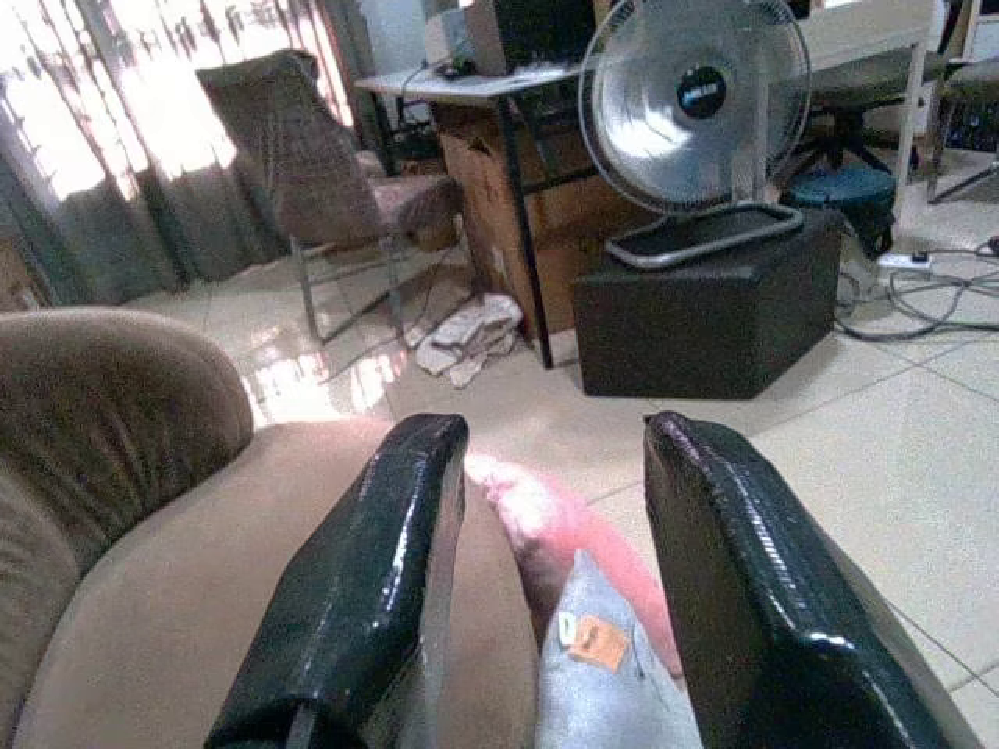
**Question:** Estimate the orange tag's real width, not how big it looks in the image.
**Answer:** 4 centimeters

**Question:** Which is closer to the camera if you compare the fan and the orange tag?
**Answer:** the orange tag

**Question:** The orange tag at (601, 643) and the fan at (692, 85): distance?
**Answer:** 99 centimeters

